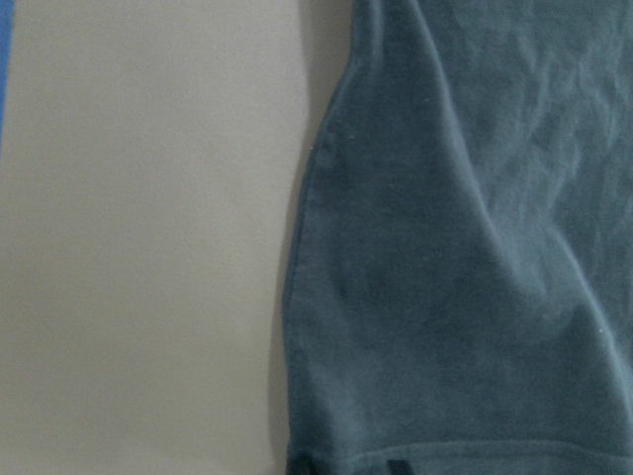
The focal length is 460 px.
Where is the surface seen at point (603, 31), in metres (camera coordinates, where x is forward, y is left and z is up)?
(0.190, -0.119, 0.087)

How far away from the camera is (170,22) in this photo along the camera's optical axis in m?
0.144

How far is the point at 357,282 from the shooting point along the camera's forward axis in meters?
0.162

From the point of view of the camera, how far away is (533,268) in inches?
7.01

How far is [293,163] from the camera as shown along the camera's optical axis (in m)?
0.155

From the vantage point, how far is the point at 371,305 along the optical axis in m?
0.164

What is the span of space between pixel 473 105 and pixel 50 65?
142mm

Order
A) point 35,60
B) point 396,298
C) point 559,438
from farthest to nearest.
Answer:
1. point 559,438
2. point 396,298
3. point 35,60

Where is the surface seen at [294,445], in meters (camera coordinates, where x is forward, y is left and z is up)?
(0.155, 0.008, -0.069)

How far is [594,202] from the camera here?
190 mm

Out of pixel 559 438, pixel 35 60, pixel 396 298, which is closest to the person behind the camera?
pixel 35 60

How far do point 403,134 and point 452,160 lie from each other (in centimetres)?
2.0

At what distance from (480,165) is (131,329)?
0.134 m

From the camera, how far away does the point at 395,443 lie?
168 mm

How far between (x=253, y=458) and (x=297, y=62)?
0.133m

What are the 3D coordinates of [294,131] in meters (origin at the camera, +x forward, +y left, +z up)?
(0.155, 0.008, 0.037)

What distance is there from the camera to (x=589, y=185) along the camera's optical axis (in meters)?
0.189

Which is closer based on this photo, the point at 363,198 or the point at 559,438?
the point at 363,198

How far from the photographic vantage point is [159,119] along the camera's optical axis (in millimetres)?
143

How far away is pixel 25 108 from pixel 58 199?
0.028 meters

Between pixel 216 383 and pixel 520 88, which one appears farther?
pixel 520 88

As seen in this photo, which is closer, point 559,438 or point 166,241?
point 166,241

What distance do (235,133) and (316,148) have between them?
28mm
